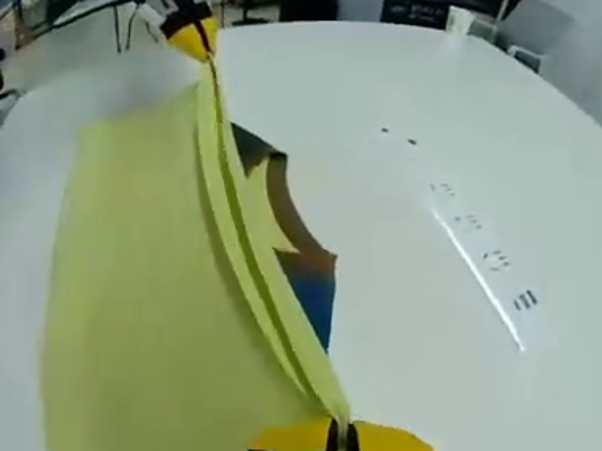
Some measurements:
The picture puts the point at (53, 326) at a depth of 7.5 in.
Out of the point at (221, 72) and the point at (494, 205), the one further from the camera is the point at (221, 72).
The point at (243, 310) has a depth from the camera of 7.7 in.
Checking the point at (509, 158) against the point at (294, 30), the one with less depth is the point at (509, 158).
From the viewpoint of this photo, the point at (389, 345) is 7.7 in away.
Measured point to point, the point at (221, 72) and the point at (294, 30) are 9.7 in apart.
